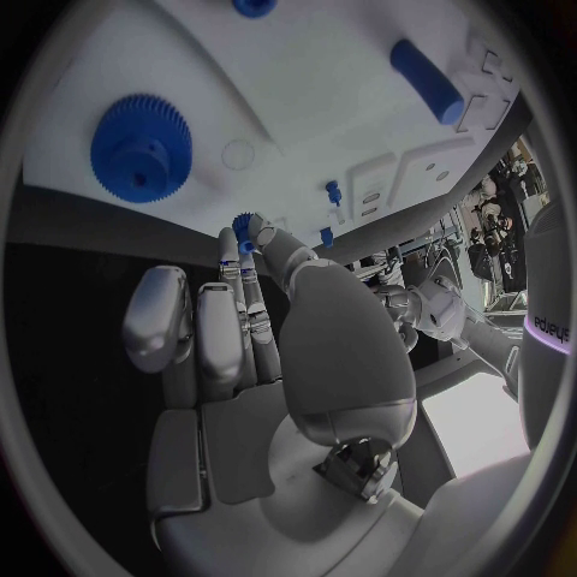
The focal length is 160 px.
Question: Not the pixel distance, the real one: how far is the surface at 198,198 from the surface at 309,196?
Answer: Just about 11.2 cm.

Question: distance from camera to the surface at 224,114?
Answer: About 6.6 cm.

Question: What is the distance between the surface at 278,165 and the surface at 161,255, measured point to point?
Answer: About 17.6 cm.

